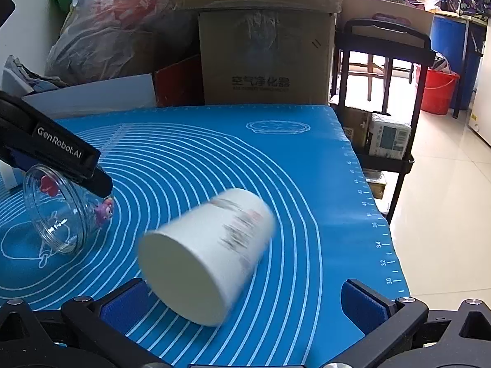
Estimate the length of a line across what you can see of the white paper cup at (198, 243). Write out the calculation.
True span ≈ 5.3 cm
Opposite edges: (164, 224), (251, 273)
Span in the image = sqrt((251 - 164)^2 + (273 - 224)^2) = 100 px
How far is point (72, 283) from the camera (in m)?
0.217
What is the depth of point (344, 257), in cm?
23.3
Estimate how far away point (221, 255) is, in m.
0.148
